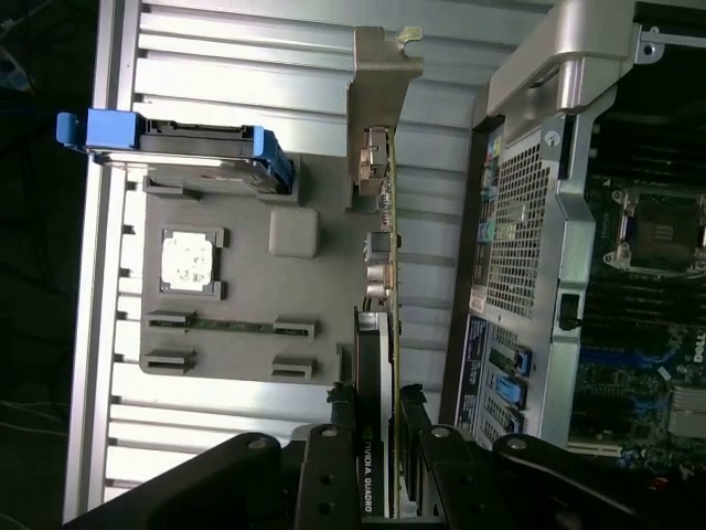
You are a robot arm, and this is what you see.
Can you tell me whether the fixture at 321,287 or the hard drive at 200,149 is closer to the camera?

hard drive

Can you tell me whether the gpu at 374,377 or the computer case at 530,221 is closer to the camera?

gpu

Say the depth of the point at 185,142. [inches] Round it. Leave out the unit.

10

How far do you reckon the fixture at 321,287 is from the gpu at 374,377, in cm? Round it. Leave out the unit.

26

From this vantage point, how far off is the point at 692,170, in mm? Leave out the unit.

382

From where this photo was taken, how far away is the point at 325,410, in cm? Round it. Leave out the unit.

42

